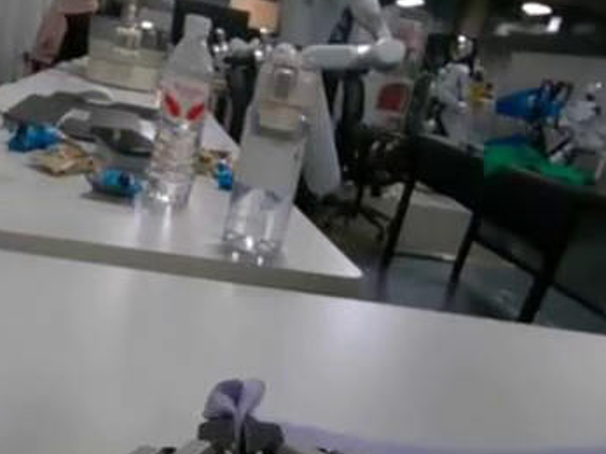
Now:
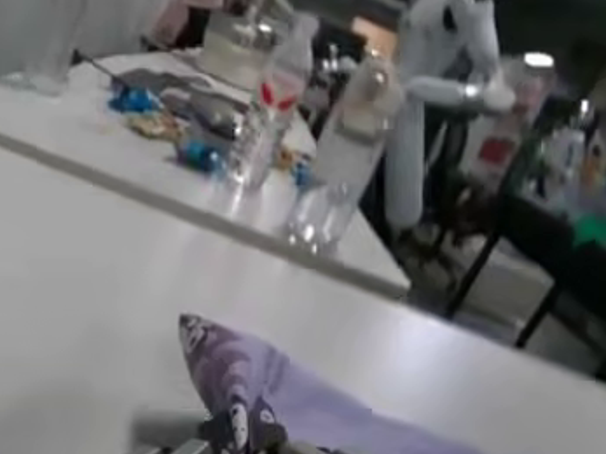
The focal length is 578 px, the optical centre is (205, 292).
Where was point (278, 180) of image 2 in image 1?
[202, 188]
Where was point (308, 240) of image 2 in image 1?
[251, 252]
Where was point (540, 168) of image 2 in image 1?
[435, 105]
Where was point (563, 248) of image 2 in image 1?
[476, 180]
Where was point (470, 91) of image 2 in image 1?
[362, 50]
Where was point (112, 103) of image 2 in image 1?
[10, 144]
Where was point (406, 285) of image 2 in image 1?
[356, 274]
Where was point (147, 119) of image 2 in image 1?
[52, 155]
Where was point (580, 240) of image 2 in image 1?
[489, 169]
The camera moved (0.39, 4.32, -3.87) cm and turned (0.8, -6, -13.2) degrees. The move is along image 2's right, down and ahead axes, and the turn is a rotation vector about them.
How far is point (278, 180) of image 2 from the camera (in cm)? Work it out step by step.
Same point in image 1: (202, 188)
Lens distortion: small
Without the rotation = (202, 188) rotated by (-0.8, 6, 13.2) degrees = (285, 205)
Disparity in y = 205 - 180 = 25 px
Pixels from centre = 205 - 292 = -87 px
Depth = (focal length × move down - pixels from centre × move ahead) / disparity = (578 × 4.32 - (-87) × (-3.87)) / 25 = (2496.96 - 336.69) / 25 = 2160.27 / 25 = 86.4 cm
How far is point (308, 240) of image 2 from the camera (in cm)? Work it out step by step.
Same point in image 1: (251, 252)
Lens distortion: small
Without the rotation = (251, 252) rotated by (-0.8, 6, 13.2) degrees = (319, 278)
Disparity in y = 278 - 240 = 38 px
Pixels from centre = 278 - 292 = -14 px
Depth = (focal length × move down - pixels from centre × move ahead) / disparity = (578 × 4.32 - (-14) × (-3.87)) / 38 = (2496.96 - 54.18) / 38 = 2442.78 / 38 = 64.3 cm
